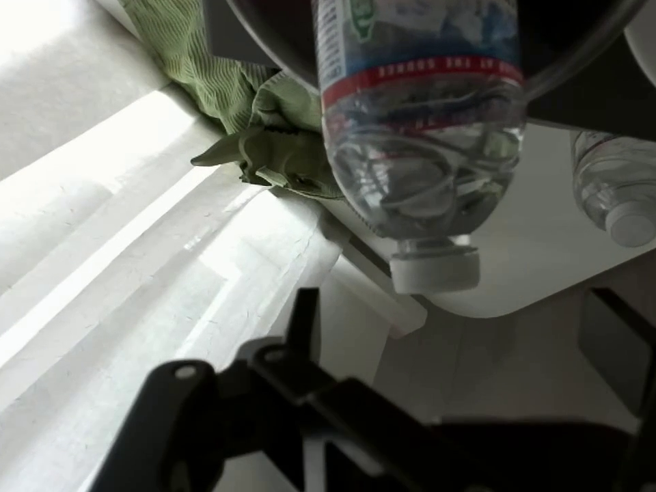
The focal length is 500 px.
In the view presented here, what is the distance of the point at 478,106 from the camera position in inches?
5.16

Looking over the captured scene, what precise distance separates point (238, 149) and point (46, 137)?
15.7 cm

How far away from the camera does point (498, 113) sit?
13.3cm

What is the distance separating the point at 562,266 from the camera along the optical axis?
1.766 feet

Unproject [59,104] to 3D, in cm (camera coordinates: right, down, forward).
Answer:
(-23.0, -12.2, 44.7)

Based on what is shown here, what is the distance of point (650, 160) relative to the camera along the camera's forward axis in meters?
0.299

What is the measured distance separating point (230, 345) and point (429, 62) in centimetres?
40.3

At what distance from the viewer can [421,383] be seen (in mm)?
795

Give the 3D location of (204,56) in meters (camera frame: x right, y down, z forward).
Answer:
(-0.117, -0.182, 0.490)

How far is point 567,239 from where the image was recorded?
513mm

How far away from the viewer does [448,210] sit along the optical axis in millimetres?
142

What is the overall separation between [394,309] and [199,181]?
0.974ft

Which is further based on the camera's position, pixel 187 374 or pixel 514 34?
pixel 514 34

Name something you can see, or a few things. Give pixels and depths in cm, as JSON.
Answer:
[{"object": "bottle", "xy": [422, 130], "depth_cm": 13.3}]

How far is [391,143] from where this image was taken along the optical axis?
0.450 feet

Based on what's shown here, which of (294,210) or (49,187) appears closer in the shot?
(49,187)

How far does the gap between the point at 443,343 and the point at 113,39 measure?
653mm

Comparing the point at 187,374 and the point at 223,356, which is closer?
the point at 187,374
